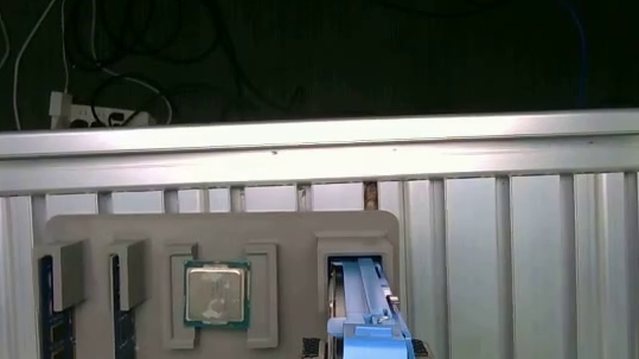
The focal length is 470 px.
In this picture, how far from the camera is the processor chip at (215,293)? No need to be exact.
10 inches

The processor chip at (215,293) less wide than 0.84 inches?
No

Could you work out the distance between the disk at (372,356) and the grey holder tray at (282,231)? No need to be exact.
6 inches

